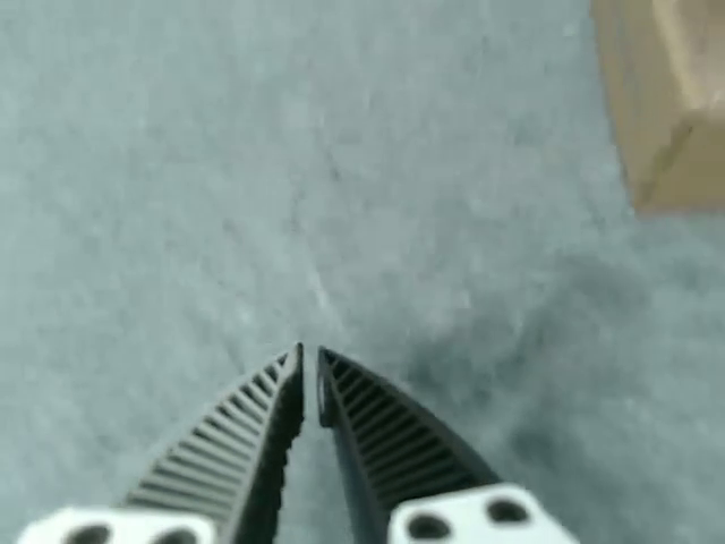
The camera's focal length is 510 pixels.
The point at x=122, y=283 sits 8in from the camera.
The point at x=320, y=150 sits 9in from the camera.
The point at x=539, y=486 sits 6in from the camera.
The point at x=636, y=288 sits 7in from the camera.
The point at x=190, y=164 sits 9in from the camera.
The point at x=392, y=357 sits 7in from the camera.
